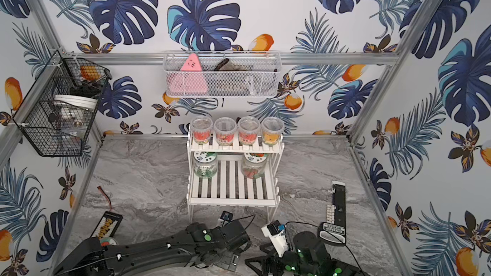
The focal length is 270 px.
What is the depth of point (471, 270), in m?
0.688
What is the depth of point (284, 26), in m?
0.893
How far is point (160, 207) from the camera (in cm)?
101.4
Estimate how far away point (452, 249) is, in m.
0.747
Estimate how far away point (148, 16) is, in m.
0.862
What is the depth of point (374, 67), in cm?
101.1
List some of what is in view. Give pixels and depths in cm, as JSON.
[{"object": "clear seed container", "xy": [225, 128], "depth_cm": 79.1}, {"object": "green lid seed jar", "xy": [205, 162], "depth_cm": 87.2}, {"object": "clear seed container", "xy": [201, 127], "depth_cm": 79.5}, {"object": "black remote-like tool", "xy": [334, 231], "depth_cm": 93.4}, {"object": "black wire basket", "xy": [55, 118], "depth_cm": 94.6}, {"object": "white slatted wooden shelf", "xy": [229, 187], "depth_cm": 91.3}]
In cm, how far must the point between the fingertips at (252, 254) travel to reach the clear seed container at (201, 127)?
41.3
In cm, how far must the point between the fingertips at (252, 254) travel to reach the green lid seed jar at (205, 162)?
32.0
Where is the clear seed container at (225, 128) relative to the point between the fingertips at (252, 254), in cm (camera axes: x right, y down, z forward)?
-8.4, -38.0, -1.8
